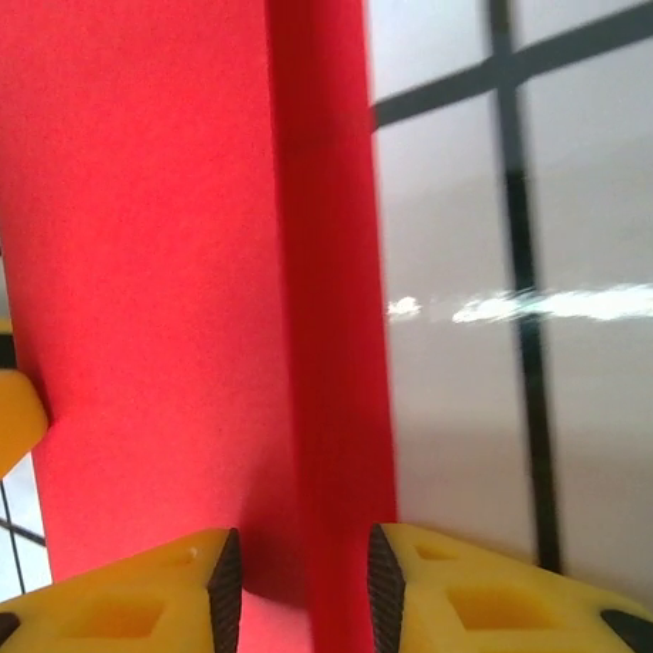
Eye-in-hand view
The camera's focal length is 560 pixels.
The axial distance from the jaws to the red sheet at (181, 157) is 0.031m.
With the gripper as reference, the red sheet sits to the left.
